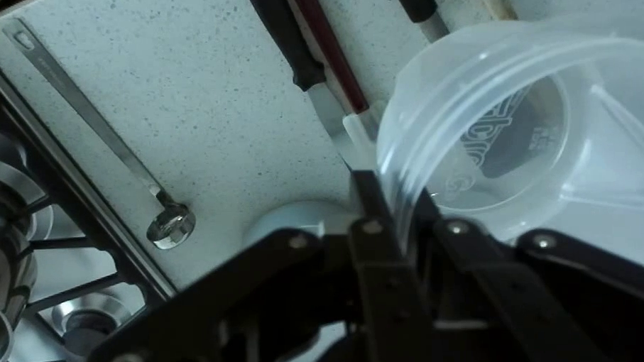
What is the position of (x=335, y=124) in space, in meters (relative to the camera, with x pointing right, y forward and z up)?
(0.014, 0.561, 0.061)

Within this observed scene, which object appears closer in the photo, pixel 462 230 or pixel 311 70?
pixel 462 230

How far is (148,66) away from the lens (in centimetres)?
49.7

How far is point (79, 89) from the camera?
0.502 meters

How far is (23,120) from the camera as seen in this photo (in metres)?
0.500

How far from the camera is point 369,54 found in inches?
20.48

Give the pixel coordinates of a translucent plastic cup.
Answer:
(569, 137)

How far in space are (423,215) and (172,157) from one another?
0.465 metres

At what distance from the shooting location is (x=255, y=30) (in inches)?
19.29

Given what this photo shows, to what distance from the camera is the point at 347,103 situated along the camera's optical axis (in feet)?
1.785

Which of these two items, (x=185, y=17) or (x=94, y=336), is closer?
(x=185, y=17)

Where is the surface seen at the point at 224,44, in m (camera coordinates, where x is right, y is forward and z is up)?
(-0.095, 0.493, 0.133)

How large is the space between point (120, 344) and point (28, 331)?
2.368 ft

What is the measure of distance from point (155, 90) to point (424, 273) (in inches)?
17.14

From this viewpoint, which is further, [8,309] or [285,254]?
[8,309]

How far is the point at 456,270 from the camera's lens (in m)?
0.116

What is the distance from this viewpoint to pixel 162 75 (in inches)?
19.87

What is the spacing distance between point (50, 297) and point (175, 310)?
2.013 ft
